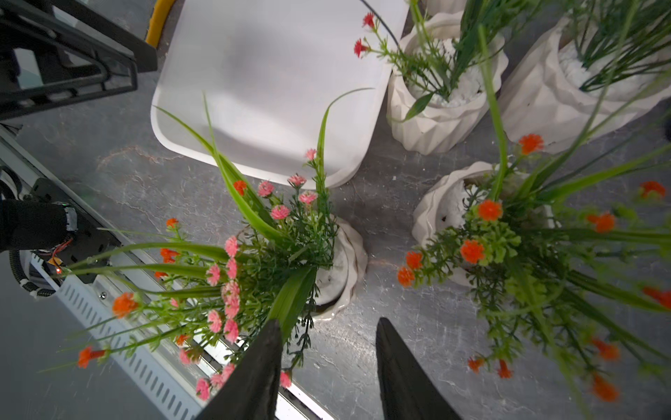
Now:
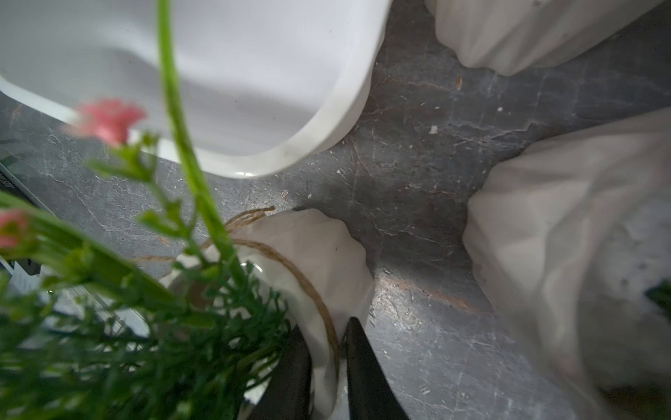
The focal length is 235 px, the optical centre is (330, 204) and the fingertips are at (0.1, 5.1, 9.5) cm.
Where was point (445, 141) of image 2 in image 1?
[400, 184]
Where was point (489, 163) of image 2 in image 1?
[421, 194]
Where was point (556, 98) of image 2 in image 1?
[446, 165]
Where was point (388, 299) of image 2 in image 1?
[375, 271]
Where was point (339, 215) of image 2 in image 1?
[345, 223]
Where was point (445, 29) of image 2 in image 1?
[396, 133]
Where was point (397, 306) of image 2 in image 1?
[380, 276]
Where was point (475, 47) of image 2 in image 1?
[409, 141]
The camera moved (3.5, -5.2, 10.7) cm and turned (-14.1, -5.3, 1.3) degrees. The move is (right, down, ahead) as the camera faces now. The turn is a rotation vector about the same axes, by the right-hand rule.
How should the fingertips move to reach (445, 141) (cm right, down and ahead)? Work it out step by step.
Match in image 1: (400, 184)
Lens distortion: small, but non-square pixels can throw off triangulation
Depth by eye ≈ 13.0 cm
Right of the camera ≈ 6.4 cm
Down from the camera ≈ -3.2 cm
From the fingertips = (right, down, depth) − fingertips = (6.4, -3.2, 13.0) − (0.1, 5.1, 9.5) = (6.3, -8.3, 3.5) cm
Would the fingertips close on that exact spot? no
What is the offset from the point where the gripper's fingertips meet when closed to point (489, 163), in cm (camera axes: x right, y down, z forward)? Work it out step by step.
Match in image 1: (421, 194)
Lens distortion: small
With the camera's turn undone = (421, 194) rotated by (14.1, 5.3, -1.3) degrees = (451, 130)
Shift in x = 451 − 489 = -38 px
Pixels from centre = 451 − 330 = 121 px
Depth = (focal length × move right − pixels from centre × move ahead) / shift = (235 × 3.5 − 121 × 10.7) / (-38) = (822.5 − 1294.7) / (-38) = -472.2 / (-38) = 12.4 cm
Right of the camera ≈ 8.5 cm
Down from the camera ≈ -2.0 cm
From the fingertips = (right, down, depth) − fingertips = (8.5, -2.0, 12.4) − (0.1, 5.1, 9.5) = (8.4, -7.1, 2.9) cm
Would the fingertips close on that exact spot? no
